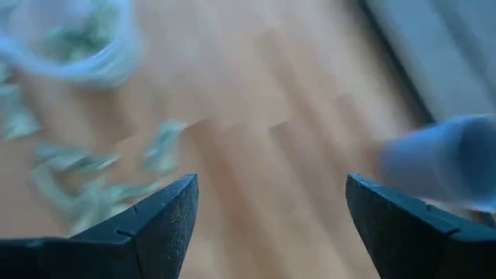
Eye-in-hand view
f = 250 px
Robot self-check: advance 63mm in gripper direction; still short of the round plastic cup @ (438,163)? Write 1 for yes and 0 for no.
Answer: 1
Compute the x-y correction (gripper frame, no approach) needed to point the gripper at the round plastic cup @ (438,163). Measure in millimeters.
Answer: 157mm to the right, 41mm down
